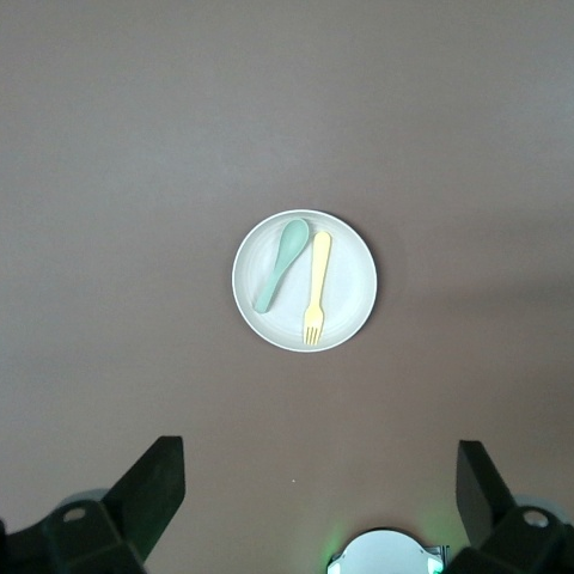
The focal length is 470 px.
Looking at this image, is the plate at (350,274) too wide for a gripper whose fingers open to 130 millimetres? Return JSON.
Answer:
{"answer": true}
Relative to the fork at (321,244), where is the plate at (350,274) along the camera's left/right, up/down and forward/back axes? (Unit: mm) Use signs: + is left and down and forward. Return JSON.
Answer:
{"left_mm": -41, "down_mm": 40, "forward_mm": 10}
